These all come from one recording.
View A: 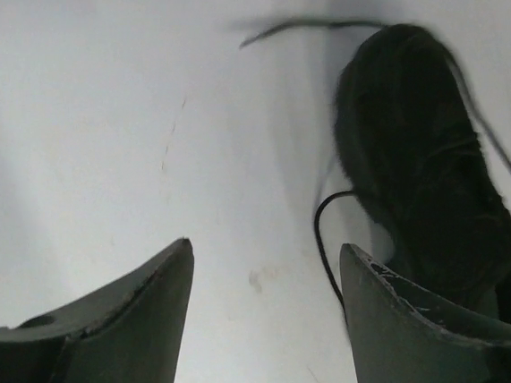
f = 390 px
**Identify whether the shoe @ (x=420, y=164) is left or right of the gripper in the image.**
Right.

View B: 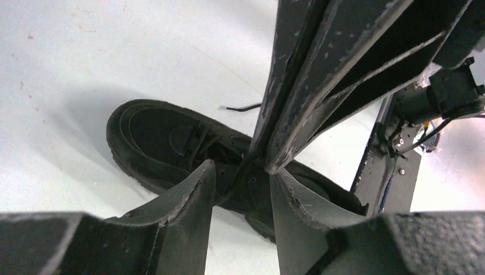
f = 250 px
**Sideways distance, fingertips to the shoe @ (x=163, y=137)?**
Left by 74 mm.

